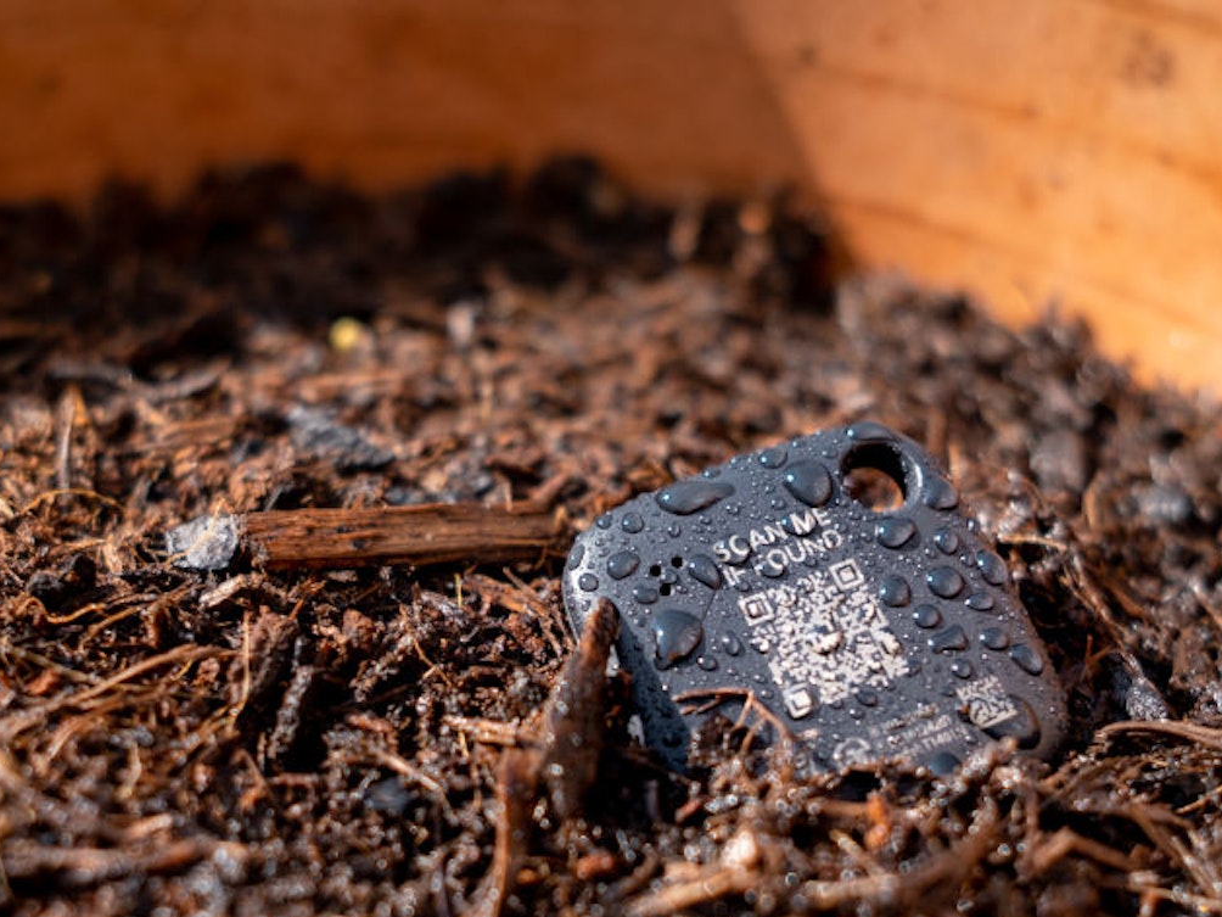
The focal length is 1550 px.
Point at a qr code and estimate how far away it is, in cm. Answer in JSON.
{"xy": [823, 637], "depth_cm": 13.3}
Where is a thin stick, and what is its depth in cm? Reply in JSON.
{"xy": [371, 538], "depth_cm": 14.5}
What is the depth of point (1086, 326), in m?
0.186
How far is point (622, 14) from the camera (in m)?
0.196
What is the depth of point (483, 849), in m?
0.126
